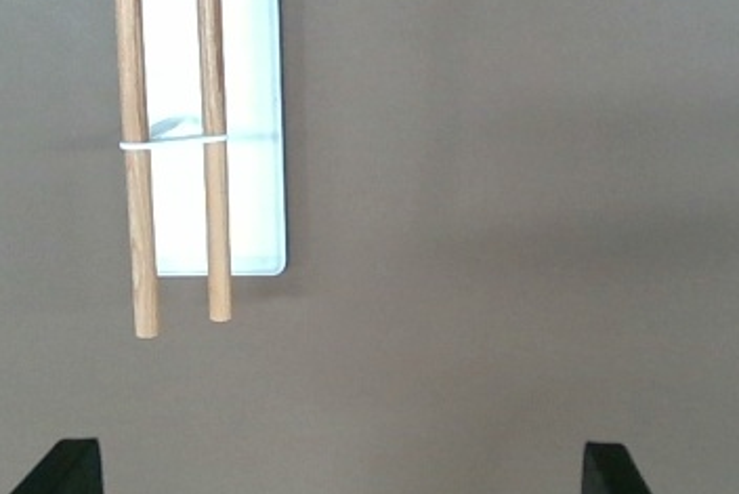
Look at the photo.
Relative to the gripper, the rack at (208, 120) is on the left.
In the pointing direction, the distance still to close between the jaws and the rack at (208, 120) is 14.0 in.
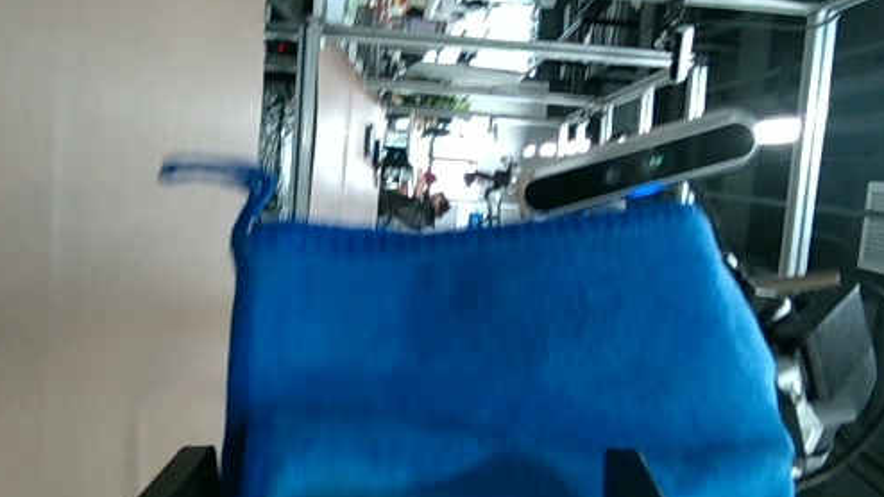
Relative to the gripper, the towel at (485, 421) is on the right.
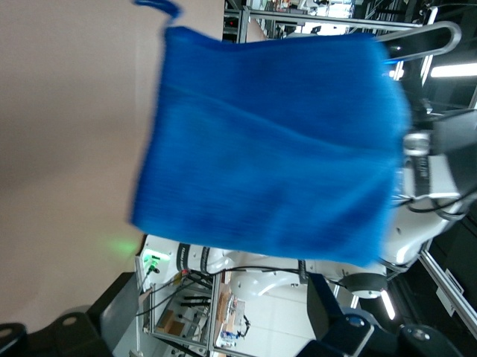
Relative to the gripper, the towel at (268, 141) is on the right.
